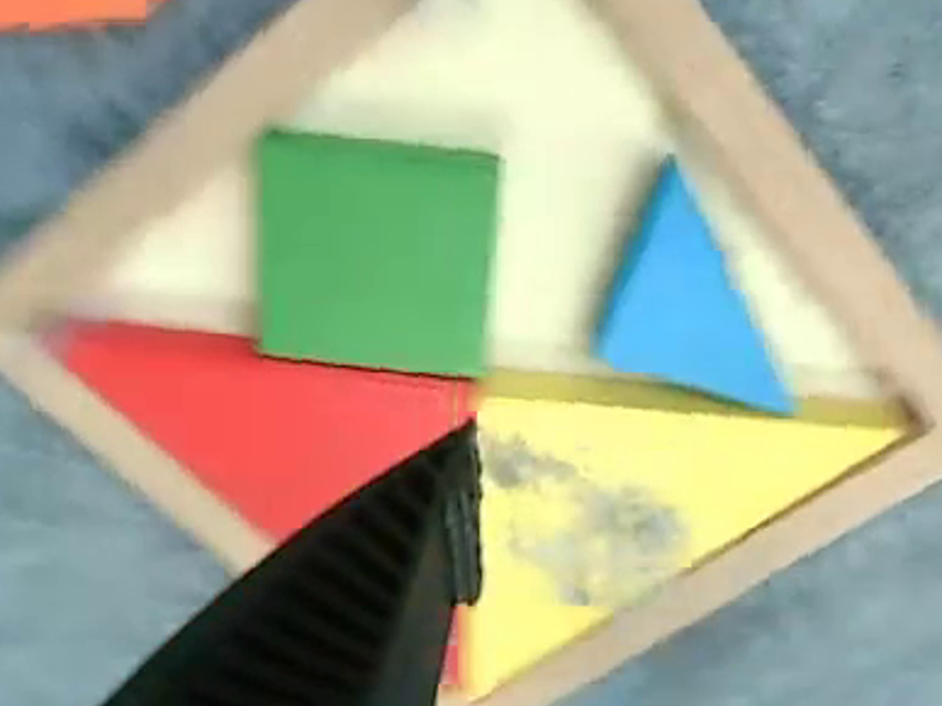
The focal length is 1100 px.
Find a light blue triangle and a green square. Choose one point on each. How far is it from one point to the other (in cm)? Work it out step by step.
Light blue triangle: pixel (687, 303), depth ≈ 16.7 cm
Green square: pixel (378, 254), depth ≈ 16.5 cm
Offset in the image plane ≈ 4.7 cm
Depth offset = 16.7 − 16.5 = 0.2 cm
Straight-line distance = √(offset in the image plane² + depth offset²) = √(4.7² + 0.2²) = 4.7 cm
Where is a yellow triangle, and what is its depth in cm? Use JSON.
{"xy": [694, 490], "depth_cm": 18.3}
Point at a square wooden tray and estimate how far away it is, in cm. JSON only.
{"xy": [780, 198], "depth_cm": 16.2}
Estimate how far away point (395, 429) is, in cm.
17.9
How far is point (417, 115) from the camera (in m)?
0.162
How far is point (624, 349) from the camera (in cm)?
17.1
